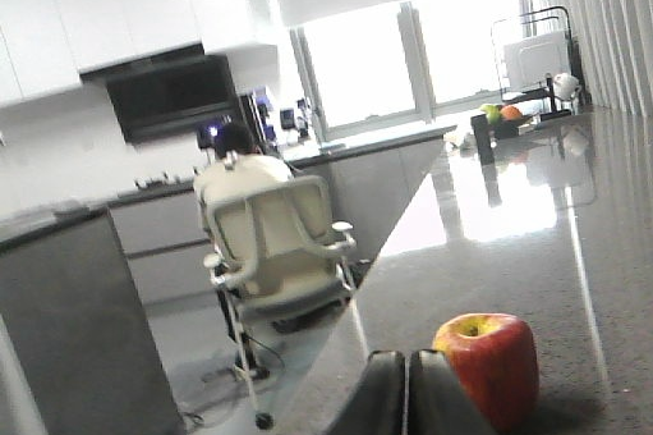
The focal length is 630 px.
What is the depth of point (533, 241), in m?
0.822
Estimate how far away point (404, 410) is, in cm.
10.4
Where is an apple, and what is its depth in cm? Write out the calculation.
Location: (490, 351)
Endpoints: (465, 314), (533, 408)
Apparent size = sqrt((533 - 465)^2 + (408 - 314)^2) = 116 px
Physical size: about 7.3 cm
Distance = focal length * physical size / apparent size = 630 * 7.3 / 116 = 39.6 cm
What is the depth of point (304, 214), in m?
2.349
